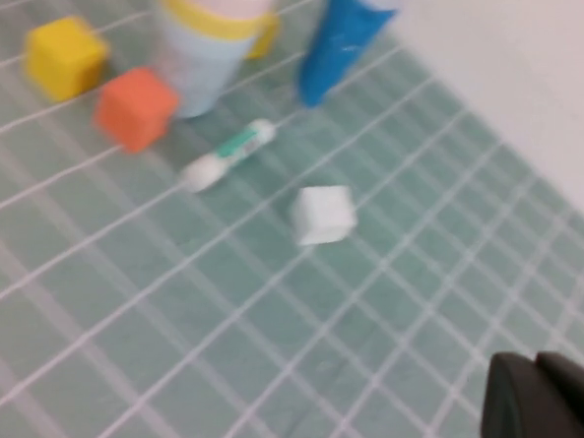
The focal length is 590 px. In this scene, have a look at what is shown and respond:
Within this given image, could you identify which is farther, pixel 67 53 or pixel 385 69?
pixel 385 69

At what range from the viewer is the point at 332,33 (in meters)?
0.44

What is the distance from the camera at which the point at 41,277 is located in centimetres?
34.9

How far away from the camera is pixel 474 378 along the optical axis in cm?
44.0

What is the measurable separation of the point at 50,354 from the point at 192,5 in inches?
8.62

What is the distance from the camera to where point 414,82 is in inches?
24.50

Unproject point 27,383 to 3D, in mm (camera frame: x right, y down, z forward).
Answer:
(-140, 87, 314)

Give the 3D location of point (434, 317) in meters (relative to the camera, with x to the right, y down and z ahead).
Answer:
(0.110, 0.076, 0.458)

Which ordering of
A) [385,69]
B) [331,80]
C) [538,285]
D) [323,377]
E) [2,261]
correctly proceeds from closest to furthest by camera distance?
[2,261]
[323,377]
[331,80]
[538,285]
[385,69]

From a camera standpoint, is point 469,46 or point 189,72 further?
point 469,46

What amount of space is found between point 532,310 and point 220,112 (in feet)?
1.02

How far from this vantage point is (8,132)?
392mm

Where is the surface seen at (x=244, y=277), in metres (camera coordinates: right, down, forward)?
(-0.032, 0.040, 0.406)

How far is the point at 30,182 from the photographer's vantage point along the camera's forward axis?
37.9cm

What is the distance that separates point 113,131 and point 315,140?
17.2cm

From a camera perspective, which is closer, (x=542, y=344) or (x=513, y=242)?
(x=542, y=344)

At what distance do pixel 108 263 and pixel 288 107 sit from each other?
0.22 metres

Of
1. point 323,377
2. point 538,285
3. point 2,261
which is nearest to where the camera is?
point 2,261

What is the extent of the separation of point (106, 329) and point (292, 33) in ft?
1.16

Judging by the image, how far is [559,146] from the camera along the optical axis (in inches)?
24.07

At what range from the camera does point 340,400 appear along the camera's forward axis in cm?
38.4

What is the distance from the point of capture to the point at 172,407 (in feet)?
1.11

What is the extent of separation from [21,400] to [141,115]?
0.19m
